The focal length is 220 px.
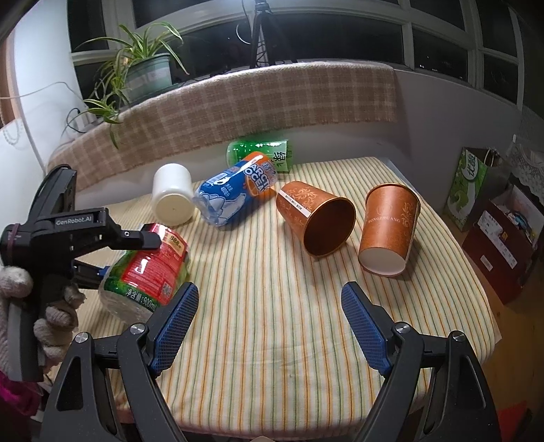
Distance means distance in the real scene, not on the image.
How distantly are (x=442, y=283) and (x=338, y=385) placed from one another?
0.523 ft

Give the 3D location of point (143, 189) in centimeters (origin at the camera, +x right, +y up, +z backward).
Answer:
(-31.1, 7.7, -45.5)

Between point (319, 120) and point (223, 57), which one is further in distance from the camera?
point (223, 57)

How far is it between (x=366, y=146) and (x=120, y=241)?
1.575 ft

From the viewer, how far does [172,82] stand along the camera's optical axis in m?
0.454

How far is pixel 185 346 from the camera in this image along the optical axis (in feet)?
0.583

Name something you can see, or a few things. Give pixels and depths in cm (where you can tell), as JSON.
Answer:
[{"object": "plaid-covered ledge", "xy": [238, 105], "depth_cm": 36.0}, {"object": "green bag", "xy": [468, 189]}, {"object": "striped tablecloth", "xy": [259, 295], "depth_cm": 21.6}, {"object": "green cup", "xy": [242, 149], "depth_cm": 37.4}, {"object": "blue cup", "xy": [234, 191], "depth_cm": 28.3}, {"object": "white cup", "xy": [171, 198], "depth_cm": 28.5}]

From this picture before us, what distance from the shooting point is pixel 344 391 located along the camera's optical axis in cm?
12.9

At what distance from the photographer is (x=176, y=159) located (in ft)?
1.381

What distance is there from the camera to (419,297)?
177mm

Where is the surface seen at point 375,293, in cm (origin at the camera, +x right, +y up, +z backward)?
(10.6, -7.4, -19.4)

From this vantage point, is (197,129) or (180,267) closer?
(180,267)

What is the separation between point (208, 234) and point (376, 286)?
0.742 ft

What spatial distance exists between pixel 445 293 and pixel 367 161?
29.2cm

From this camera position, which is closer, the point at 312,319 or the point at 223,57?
the point at 312,319

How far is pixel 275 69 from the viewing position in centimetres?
32.1

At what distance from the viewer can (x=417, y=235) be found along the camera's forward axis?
0.237 meters

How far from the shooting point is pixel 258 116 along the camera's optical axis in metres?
0.379
